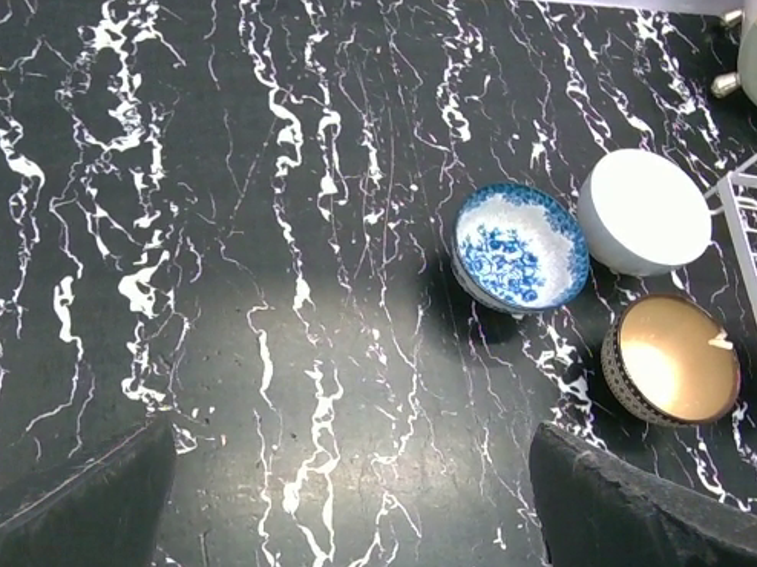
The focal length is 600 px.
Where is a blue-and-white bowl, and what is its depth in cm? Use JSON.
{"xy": [518, 245], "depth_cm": 53.0}
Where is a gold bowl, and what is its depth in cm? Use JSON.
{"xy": [668, 356], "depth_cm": 51.0}
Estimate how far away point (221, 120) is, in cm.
52.7
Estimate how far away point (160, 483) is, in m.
0.138
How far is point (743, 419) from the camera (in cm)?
53.8
